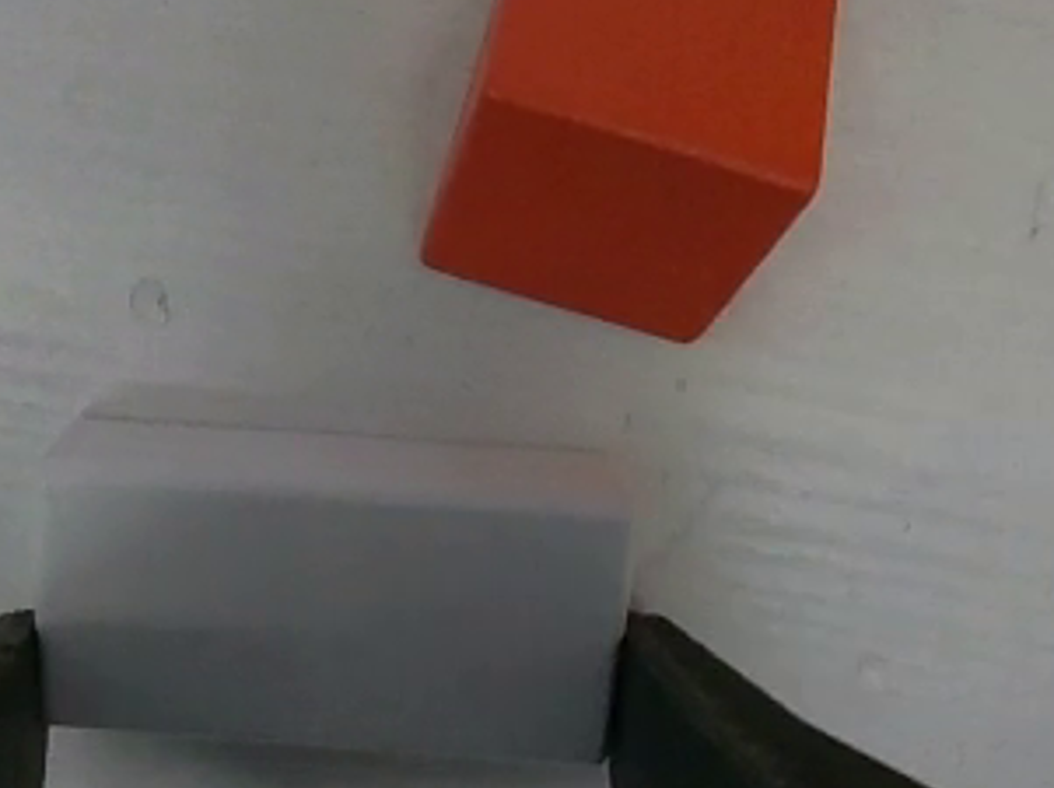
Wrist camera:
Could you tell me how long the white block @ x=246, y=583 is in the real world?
That's around 5.7 cm.

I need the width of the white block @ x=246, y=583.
About 3.1 cm.

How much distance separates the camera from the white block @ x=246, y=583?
Approximately 13.5 cm.

